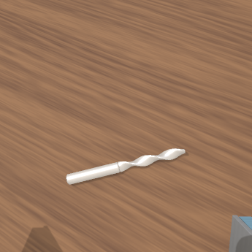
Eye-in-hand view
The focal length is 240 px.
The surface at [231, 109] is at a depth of 116 millimetres.
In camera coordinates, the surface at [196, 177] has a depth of 106 millimetres.
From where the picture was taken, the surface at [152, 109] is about 119 millimetres away.
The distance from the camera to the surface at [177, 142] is 112 millimetres.
